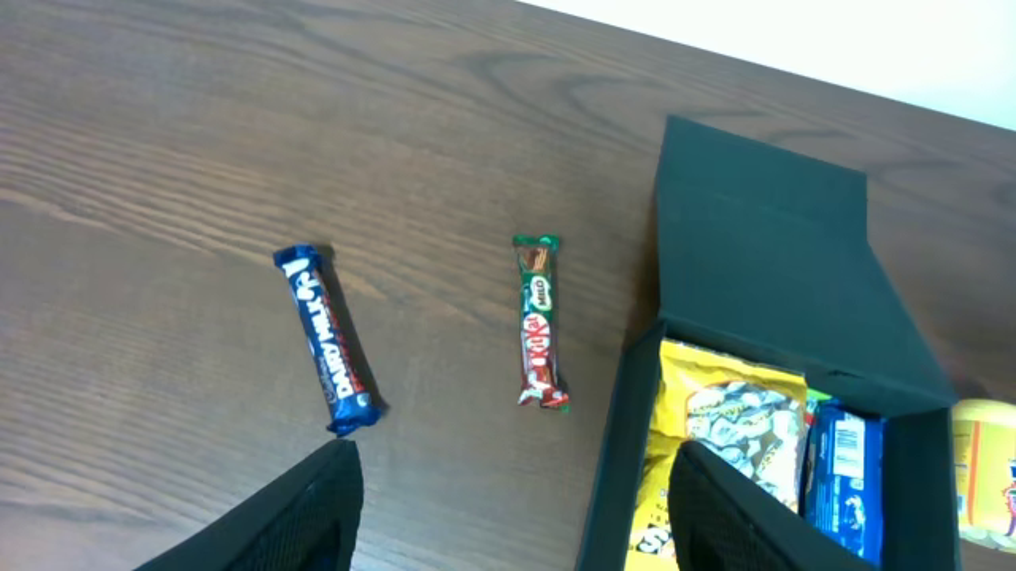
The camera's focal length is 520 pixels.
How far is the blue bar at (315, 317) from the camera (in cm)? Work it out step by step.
True size ≈ 14.0 cm
Endpoints: (289, 248), (357, 428)
Size in pixels = sqrt((357 - 289)^2 + (428 - 248)^2) = 192 px
Distance = focal length * true size / size in pixels = 520 * 14.0 / 192 = 37.9 cm
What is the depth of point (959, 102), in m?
0.525
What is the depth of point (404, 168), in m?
0.441
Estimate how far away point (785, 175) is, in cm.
48.2
